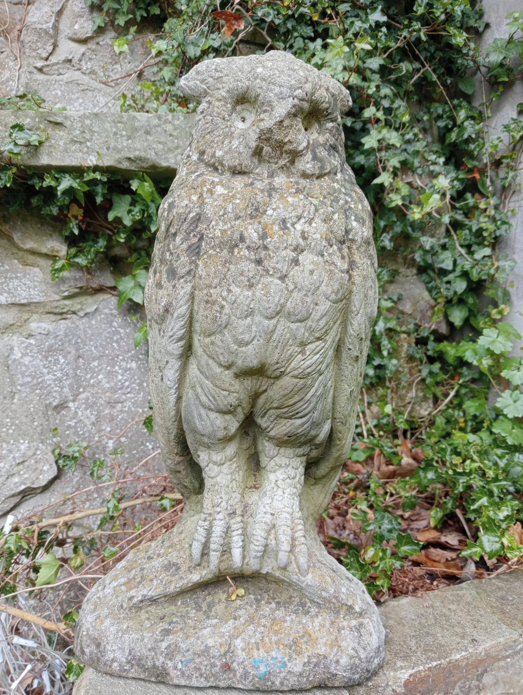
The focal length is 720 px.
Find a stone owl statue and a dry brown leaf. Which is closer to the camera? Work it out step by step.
Stone owl statue: at (258, 297), depth ≈ 71.0 cm
Dry brown leaf: at (440, 563), depth ≈ 108.8 cm
Depths: 71.0 < 108.8
Closer: stone owl statue
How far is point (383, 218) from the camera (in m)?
1.312
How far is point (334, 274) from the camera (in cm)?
72.3
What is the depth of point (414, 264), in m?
1.384
